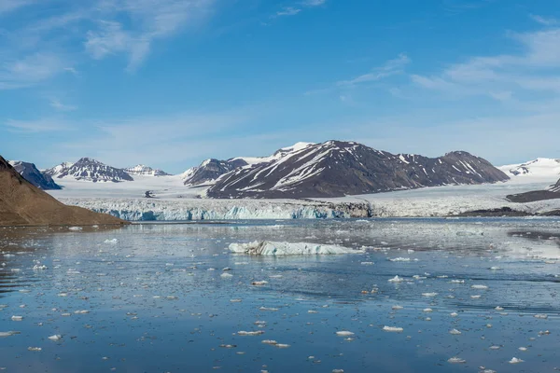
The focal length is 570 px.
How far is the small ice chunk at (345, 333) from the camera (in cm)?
1128.1
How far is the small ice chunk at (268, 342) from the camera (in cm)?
1072.7
